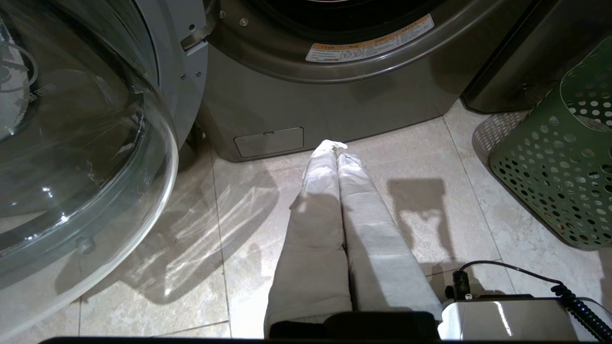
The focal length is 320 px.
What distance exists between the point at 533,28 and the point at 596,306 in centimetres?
53.4

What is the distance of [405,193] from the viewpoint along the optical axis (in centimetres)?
80.7

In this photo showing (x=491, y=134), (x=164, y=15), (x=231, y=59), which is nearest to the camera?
(x=164, y=15)

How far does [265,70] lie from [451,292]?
0.608 m

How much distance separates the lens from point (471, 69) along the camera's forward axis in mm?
691

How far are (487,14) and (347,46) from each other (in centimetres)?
24.2

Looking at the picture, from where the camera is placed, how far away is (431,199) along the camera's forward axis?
79.9cm

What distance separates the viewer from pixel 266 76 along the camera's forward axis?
533mm

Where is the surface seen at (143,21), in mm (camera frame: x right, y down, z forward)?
(-161, -149, 312)

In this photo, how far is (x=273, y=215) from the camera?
78.5cm

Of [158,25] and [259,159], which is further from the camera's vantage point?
[259,159]

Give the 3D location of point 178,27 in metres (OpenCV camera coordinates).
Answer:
(-0.137, -0.156, 0.340)

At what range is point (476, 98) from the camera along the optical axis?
0.845 meters

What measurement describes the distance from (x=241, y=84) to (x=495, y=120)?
2.383ft

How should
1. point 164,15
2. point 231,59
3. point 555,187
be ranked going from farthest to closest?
point 555,187 → point 231,59 → point 164,15

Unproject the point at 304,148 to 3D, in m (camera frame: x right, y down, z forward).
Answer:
(-0.003, -0.062, 0.822)

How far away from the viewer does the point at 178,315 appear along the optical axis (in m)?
0.697

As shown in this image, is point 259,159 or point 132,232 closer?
point 132,232

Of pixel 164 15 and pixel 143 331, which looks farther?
pixel 143 331

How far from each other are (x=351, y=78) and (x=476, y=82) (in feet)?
1.416

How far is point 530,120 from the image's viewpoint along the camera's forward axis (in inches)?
24.63

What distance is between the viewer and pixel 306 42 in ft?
1.747

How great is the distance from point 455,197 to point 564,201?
0.220 metres
